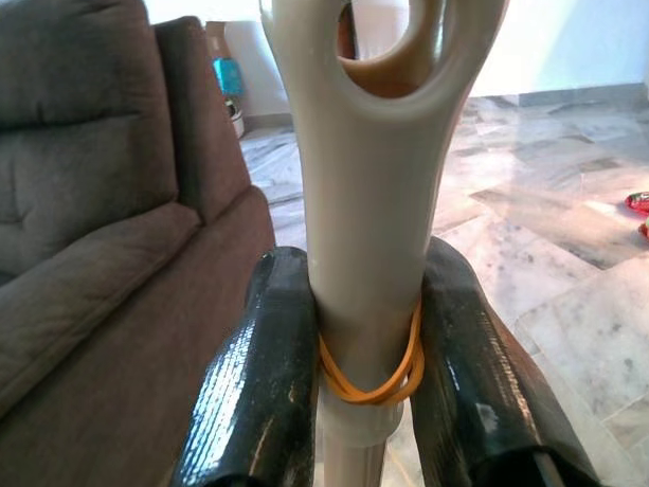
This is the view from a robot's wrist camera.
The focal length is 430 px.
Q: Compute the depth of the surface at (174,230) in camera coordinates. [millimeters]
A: 811
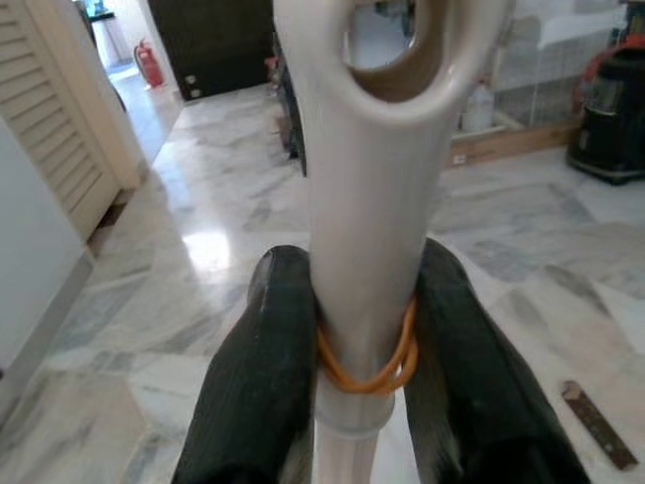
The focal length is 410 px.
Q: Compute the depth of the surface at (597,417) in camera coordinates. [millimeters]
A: 799
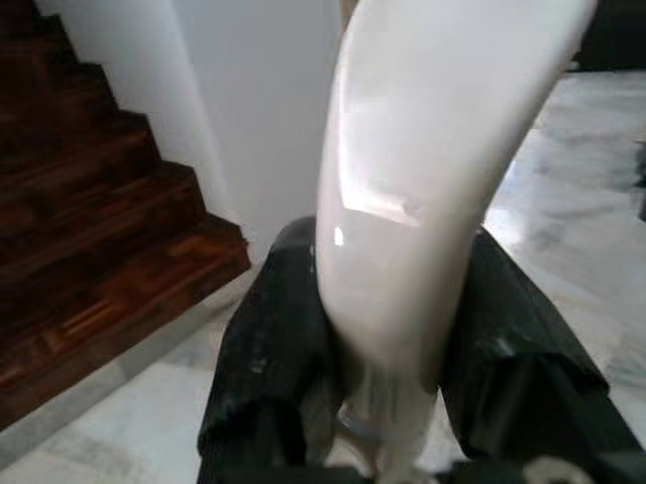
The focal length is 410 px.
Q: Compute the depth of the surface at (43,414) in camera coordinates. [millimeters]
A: 954
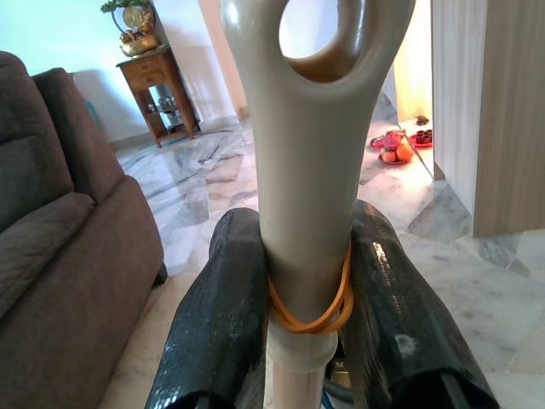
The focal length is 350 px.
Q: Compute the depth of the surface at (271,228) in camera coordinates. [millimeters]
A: 73
